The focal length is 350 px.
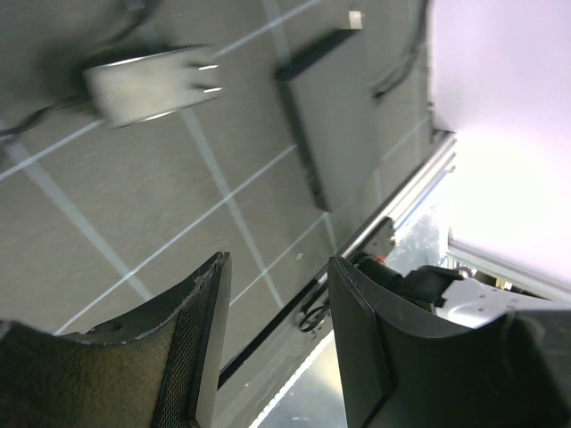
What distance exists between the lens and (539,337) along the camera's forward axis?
0.033m

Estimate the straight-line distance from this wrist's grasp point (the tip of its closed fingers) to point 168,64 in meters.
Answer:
0.131

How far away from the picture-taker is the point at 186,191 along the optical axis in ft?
0.931

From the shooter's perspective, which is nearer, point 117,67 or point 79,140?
point 117,67

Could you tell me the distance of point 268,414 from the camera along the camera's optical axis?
489 millimetres

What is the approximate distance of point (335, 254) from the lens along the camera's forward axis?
0.475 meters

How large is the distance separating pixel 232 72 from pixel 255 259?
7.23 inches

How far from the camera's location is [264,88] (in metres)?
0.301

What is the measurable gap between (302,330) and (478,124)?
436mm

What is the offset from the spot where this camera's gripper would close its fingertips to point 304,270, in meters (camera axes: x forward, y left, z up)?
(0.288, -0.026, -0.050)

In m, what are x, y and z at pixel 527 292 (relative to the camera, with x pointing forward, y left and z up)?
(0.697, -0.486, -0.155)

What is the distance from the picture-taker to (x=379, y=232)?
0.519 metres

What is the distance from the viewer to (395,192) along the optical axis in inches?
20.98

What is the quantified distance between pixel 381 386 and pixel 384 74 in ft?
1.340

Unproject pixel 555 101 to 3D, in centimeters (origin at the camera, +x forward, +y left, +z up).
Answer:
(47.3, -36.8, 15.7)

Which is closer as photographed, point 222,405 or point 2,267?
point 2,267

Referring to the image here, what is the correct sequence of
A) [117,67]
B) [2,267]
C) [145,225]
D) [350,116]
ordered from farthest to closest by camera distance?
[350,116] > [145,225] > [2,267] > [117,67]

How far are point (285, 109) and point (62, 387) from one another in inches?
12.10

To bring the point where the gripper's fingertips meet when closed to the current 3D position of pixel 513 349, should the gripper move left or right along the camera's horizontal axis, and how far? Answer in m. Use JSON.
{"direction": "right", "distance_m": 0.027}

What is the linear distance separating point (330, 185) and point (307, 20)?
156mm

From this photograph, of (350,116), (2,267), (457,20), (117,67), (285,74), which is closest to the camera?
(117,67)

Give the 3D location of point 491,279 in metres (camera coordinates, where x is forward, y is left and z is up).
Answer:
(0.754, -0.445, -0.138)

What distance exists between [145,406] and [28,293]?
220mm

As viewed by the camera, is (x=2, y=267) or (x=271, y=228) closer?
(x=2, y=267)

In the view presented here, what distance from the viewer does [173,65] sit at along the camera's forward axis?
0.199 m

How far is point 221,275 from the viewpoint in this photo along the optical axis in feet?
0.412

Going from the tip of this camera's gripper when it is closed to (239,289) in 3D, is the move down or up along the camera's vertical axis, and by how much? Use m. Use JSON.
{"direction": "down", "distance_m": 0.058}
